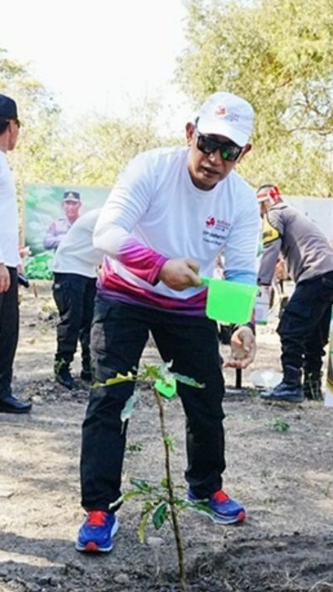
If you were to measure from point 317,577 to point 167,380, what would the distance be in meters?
0.94

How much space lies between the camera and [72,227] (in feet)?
21.3

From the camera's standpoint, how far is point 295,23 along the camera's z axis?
16.6 meters

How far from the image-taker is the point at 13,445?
15.4 ft

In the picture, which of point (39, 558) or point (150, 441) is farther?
point (150, 441)

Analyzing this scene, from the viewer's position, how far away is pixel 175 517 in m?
2.79

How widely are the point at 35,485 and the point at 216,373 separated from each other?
3.99ft

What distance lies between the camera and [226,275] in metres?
3.36

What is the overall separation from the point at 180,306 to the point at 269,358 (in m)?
5.77

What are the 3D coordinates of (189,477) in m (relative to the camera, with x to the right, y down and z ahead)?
(0.09, 0.74, 3.58)

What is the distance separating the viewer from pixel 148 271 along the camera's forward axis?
9.46 ft

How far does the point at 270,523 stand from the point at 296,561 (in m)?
0.47

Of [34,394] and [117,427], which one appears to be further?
[34,394]

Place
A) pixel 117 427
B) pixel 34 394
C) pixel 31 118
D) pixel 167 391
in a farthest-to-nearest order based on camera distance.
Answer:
pixel 31 118 → pixel 34 394 → pixel 117 427 → pixel 167 391

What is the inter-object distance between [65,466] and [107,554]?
50.3 inches

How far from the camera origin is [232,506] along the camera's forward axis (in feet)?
11.7

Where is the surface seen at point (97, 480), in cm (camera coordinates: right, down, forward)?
(-25, 67, 318)

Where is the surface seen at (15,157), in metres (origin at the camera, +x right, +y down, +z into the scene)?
(-3.46, -3.17, 20.19)

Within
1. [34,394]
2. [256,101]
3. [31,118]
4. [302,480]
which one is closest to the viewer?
[302,480]

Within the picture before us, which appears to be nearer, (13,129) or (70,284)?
(13,129)

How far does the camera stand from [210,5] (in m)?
18.8

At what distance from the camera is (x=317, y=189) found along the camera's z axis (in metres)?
20.8

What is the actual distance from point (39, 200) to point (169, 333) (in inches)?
526
